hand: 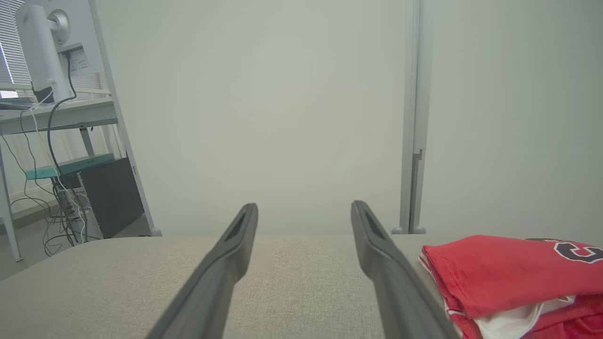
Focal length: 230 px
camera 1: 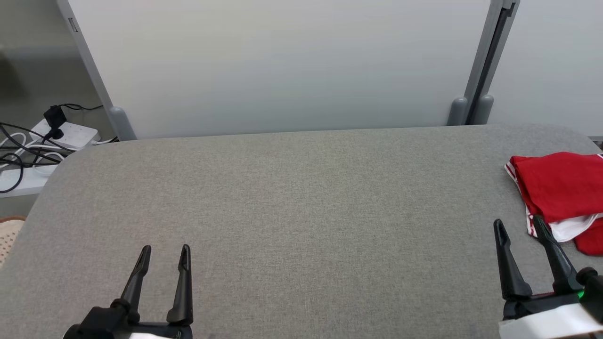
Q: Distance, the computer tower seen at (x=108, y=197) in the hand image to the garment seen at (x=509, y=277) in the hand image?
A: 186.4 cm
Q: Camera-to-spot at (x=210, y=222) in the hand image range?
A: 90.7 cm
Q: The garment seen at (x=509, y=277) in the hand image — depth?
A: 27.4 cm
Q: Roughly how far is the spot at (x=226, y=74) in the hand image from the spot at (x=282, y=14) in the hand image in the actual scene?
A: 23.7 cm
